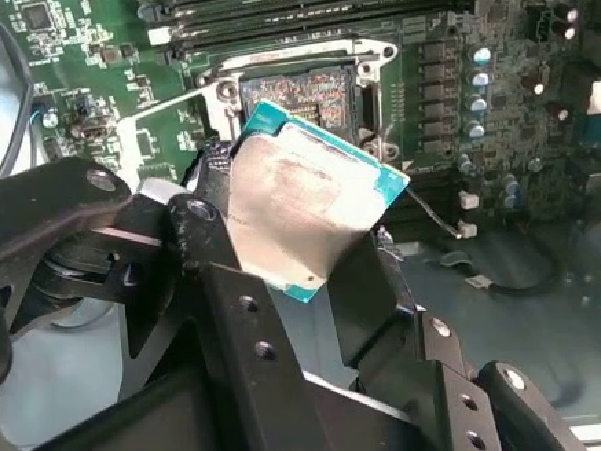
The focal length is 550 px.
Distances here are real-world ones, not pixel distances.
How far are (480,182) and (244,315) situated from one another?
0.26 m

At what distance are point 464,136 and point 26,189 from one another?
0.26 m

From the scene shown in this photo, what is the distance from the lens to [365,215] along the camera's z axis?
5.79 inches

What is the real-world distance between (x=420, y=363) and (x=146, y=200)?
6.5cm

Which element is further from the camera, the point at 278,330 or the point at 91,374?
the point at 91,374

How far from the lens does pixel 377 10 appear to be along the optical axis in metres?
0.27

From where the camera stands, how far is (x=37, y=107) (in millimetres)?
281

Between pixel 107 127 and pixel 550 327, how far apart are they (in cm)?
24.9

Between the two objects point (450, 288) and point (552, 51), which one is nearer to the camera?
point (552, 51)

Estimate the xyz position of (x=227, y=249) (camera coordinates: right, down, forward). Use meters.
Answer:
(-0.014, 0.005, 0.103)

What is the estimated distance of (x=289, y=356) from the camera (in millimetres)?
80

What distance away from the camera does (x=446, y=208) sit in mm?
332

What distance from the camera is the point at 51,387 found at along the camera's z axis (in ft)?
0.91

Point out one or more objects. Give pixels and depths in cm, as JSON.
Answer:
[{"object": "cpu", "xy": [308, 209], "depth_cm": 14.6}, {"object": "bare socket", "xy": [299, 98], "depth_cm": 28.8}]

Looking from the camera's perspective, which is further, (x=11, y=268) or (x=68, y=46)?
(x=68, y=46)

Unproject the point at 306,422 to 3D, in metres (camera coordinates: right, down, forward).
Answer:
(0.001, 0.025, 0.069)

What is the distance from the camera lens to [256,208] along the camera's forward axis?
0.14 meters

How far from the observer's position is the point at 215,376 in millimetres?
75
